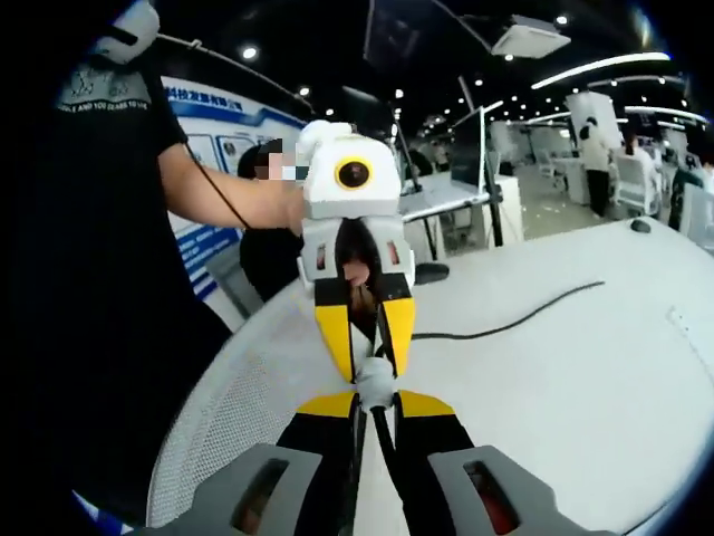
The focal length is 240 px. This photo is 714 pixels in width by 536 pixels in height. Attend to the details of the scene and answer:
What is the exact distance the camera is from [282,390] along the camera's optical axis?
24.9 cm

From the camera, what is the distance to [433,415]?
0.077 metres

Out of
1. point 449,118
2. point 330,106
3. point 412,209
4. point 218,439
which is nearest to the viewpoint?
point 218,439

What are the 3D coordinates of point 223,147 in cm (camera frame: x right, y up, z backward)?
(-111.0, 100.3, -136.6)

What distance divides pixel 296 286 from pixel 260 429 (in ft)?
0.689

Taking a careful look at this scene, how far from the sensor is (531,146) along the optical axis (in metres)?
3.696

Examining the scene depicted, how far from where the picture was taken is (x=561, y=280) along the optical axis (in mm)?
371

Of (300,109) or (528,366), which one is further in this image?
(300,109)

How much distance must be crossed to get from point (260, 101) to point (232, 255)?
2.167m

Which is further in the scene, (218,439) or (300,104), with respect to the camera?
(300,104)

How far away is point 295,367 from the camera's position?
281 millimetres

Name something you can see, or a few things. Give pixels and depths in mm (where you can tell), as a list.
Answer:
- thin black cable (382, 441)
- gland (374, 383): 115 mm

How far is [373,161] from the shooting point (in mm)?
152

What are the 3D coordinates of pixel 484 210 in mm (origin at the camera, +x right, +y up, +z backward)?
(979, 565, -1746)

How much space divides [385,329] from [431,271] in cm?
41.1

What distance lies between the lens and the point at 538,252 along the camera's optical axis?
496mm

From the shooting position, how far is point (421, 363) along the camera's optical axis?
0.330 meters

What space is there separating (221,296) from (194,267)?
28.6 centimetres
